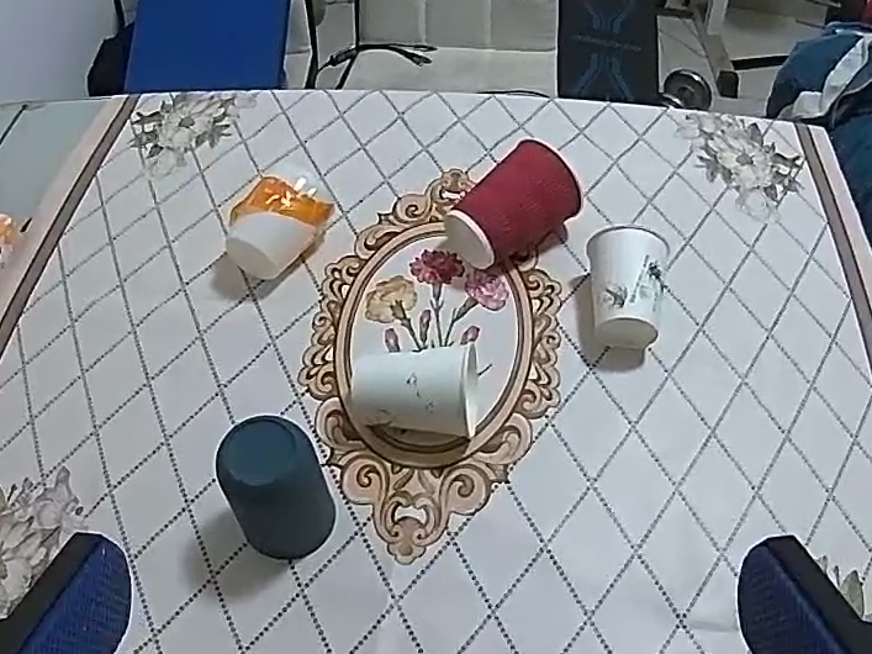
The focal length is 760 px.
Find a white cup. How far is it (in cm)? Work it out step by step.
Pixel: (625, 288)
Edge pixels: (627, 226), (627, 352)
Size in the image = 352 - 226 = 126 px
Real size ≈ 10.5 cm
Distance = focal length · real size / size in the image = 760 · 10.5 / 126 = 63.3 cm
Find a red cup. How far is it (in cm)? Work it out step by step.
Pixel: (514, 217)
Edge pixels: (460, 261), (567, 164)
Size in the image = √((567 - 460)² + (261 - 164)²) = 144 px
Real size ≈ 12.9 cm
Distance = focal length · real size / size in the image = 760 · 12.9 / 144 = 68.1 cm
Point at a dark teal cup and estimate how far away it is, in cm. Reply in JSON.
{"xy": [274, 489], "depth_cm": 45.2}
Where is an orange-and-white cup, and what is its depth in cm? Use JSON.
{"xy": [280, 226], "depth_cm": 64.7}
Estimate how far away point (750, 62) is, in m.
2.157
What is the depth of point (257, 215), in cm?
64.4
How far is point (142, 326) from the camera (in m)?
0.653
